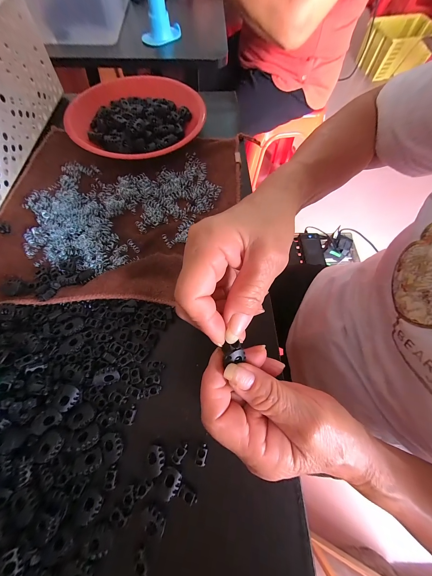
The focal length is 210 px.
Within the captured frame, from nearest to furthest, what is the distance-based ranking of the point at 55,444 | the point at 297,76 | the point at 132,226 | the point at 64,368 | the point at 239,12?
1. the point at 55,444
2. the point at 64,368
3. the point at 132,226
4. the point at 239,12
5. the point at 297,76

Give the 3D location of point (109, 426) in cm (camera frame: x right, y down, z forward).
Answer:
(-9.0, 11.7, 18.0)

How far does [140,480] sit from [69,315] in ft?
0.522

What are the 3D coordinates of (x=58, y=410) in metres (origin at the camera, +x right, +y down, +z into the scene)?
(-0.131, 0.102, 0.176)

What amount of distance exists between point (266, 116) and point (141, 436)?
958 mm

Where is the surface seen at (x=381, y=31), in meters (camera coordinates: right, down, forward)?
(1.218, -1.891, 1.567)

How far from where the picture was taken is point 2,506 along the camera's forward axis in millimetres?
149

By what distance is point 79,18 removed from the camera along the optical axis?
1.449ft

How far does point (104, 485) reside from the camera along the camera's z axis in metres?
0.165

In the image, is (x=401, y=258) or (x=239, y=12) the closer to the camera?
(x=401, y=258)

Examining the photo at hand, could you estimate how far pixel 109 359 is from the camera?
0.200 meters

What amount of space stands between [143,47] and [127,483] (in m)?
0.710

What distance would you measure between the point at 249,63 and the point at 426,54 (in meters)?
1.792

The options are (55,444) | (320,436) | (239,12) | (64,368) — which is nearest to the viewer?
(320,436)

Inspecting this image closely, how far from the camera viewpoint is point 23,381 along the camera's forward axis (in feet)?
0.604

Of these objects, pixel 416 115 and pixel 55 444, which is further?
pixel 416 115

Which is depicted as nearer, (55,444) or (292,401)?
(292,401)

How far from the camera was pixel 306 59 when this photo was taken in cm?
63.9

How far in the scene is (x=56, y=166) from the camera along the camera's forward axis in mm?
299

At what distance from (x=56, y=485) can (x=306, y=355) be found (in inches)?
12.15

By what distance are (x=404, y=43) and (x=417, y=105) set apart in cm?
233.1

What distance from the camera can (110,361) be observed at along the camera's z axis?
0.655 feet

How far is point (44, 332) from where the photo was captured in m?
0.209
